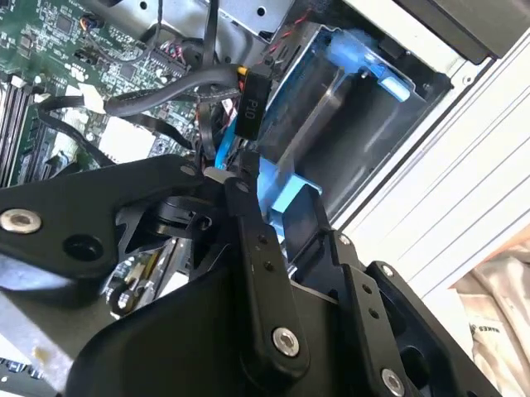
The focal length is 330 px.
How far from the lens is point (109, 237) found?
69 millimetres

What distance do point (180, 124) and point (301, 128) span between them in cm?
16.8

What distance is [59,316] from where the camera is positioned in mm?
61

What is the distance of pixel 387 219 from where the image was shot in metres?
0.390

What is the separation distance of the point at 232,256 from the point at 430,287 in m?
0.445

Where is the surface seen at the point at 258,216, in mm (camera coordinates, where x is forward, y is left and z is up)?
(100, 2, -6)

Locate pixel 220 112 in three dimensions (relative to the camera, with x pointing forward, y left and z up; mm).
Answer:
(268, 36, 70)

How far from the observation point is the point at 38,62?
0.287 meters

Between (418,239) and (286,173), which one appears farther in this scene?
(418,239)

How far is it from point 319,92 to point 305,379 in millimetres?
141

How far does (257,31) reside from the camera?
0.203 metres

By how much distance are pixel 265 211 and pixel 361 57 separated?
4.01 inches

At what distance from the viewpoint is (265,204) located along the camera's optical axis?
0.671ft

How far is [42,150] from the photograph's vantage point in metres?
0.326

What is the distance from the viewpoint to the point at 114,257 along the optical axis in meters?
0.066

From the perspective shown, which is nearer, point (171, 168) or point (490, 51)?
point (171, 168)

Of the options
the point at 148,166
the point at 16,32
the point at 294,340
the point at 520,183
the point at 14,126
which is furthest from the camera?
the point at 520,183
